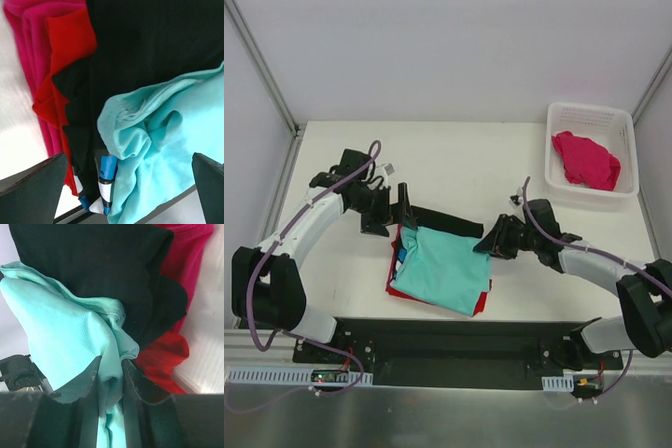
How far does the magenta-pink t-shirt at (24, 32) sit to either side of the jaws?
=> Left 82 mm.
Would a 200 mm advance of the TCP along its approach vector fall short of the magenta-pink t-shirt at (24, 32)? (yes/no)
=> No.
